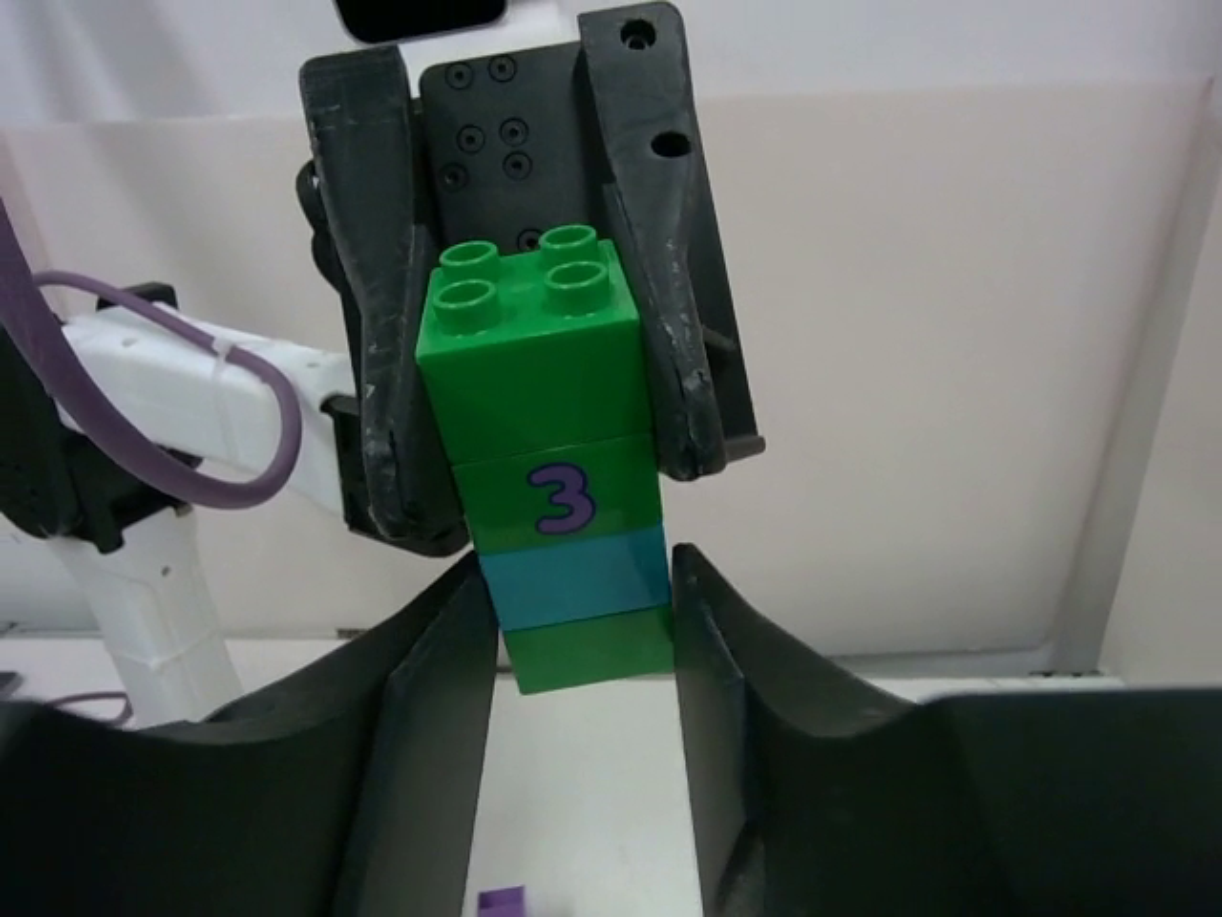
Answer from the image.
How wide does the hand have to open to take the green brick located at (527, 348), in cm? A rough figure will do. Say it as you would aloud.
three centimetres

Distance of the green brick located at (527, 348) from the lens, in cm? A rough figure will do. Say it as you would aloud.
ten centimetres

